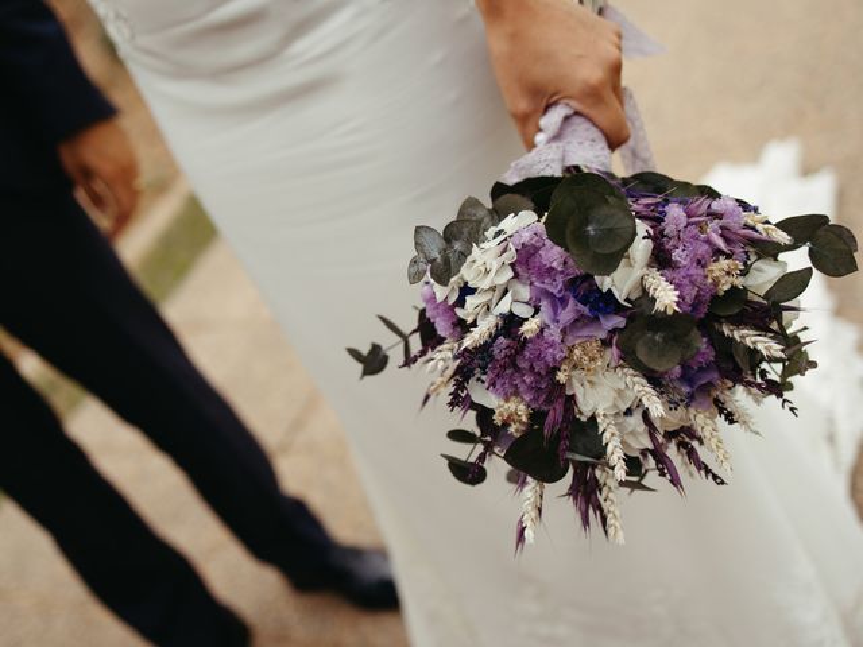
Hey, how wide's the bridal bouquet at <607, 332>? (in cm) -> roughly 38.7 centimetres
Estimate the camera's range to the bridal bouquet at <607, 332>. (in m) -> Somewhere near 1.004 metres.
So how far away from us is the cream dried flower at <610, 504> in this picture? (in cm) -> About 102.8 centimetres.
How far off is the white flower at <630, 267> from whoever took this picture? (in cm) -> Somewhere near 99.5 centimetres.
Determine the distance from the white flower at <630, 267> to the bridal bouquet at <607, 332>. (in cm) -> 5.2 centimetres or so.
